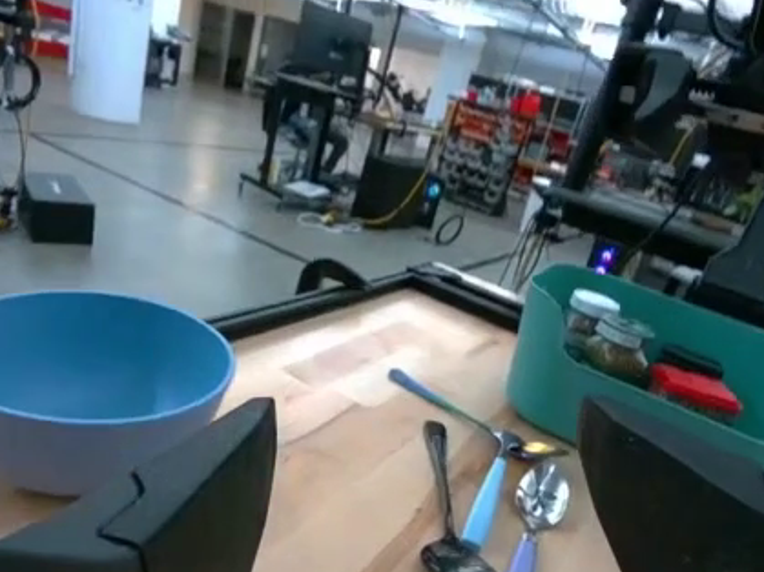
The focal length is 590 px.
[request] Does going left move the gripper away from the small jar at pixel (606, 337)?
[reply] Yep
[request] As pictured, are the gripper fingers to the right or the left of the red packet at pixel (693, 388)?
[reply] left
